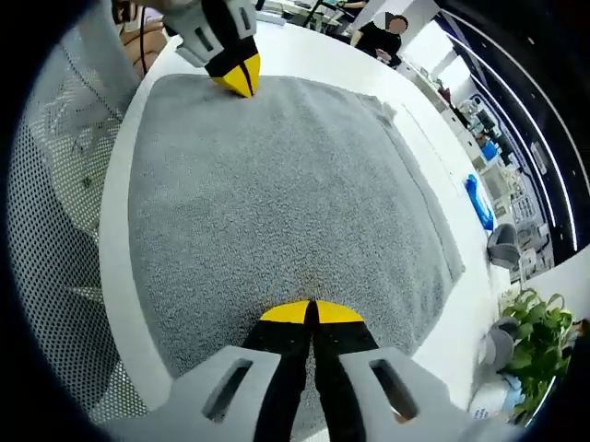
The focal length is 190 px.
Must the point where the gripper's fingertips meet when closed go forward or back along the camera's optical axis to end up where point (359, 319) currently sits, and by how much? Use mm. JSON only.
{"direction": "back", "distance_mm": 48}

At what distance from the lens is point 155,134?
0.116 metres

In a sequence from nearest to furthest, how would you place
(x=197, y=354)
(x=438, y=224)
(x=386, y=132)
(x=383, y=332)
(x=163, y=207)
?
(x=197, y=354) < (x=163, y=207) < (x=383, y=332) < (x=438, y=224) < (x=386, y=132)

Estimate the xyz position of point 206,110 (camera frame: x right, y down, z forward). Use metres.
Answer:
(-0.092, -0.096, 0.145)

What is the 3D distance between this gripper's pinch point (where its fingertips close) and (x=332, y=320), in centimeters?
4.6

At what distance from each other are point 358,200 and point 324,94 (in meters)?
0.174

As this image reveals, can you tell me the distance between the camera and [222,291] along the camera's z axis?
0.100 metres

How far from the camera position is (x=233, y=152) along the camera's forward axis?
140 mm

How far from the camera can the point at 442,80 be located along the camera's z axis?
370.2 centimetres

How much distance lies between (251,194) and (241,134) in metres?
0.059

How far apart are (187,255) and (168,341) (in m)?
0.056

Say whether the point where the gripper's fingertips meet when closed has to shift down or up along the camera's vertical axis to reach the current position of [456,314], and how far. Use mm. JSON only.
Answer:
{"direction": "down", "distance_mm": 91}

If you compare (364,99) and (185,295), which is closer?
(185,295)

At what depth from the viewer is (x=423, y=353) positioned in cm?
14.3

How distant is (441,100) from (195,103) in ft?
10.812

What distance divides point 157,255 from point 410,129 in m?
0.462

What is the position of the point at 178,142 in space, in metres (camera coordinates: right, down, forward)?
(-0.101, -0.057, 0.122)

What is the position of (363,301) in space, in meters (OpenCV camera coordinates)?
(0.045, 0.068, 0.137)

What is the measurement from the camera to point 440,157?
0.379 metres

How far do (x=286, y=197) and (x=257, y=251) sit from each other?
0.047 metres

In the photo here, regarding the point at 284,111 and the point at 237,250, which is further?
the point at 284,111

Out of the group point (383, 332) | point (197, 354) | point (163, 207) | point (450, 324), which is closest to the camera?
point (197, 354)

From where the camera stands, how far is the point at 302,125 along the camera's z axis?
0.611 feet

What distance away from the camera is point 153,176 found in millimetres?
105

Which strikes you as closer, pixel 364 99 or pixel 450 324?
pixel 450 324

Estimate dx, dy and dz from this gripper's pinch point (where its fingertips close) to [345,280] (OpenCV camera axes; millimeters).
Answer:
(18, -6, 10)

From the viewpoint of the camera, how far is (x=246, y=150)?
0.478ft
